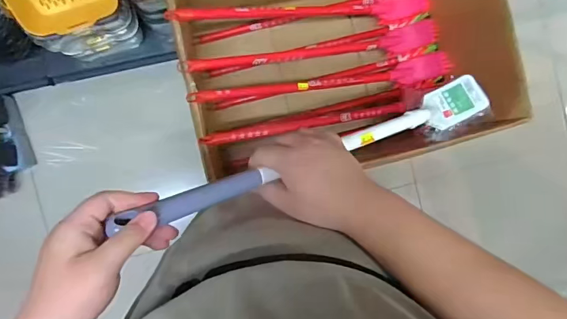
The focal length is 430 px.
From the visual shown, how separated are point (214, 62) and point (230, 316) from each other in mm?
524

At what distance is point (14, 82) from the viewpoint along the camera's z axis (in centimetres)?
126.5

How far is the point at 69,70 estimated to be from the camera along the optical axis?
4.428 feet

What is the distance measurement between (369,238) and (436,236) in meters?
0.058

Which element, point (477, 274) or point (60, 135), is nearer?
point (477, 274)

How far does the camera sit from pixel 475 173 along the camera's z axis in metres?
2.083

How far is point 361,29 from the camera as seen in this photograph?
1018mm

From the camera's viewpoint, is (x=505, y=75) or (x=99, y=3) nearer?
(x=505, y=75)

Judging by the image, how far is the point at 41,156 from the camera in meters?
1.717

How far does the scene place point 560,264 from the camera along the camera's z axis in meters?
1.759

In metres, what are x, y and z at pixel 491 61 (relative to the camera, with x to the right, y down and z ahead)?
(0.391, -0.185, 0.809)

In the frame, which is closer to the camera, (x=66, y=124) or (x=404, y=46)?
(x=404, y=46)

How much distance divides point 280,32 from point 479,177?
148.3 cm

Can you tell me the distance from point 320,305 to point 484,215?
199.1 centimetres

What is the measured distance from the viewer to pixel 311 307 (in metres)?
0.295

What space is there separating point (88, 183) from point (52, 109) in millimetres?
350

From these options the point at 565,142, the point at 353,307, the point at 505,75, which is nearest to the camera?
the point at 353,307

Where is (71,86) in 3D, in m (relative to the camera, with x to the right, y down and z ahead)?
(-0.863, -0.296, 1.747)

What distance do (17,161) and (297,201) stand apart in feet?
4.056

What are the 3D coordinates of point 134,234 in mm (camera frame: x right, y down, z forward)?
(-119, 60, 345)

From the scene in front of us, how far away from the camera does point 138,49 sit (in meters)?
1.312

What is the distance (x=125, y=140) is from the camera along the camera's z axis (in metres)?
1.929

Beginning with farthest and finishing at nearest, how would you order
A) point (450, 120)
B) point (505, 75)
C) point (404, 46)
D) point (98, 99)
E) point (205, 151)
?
point (98, 99) > point (404, 46) > point (505, 75) > point (205, 151) > point (450, 120)
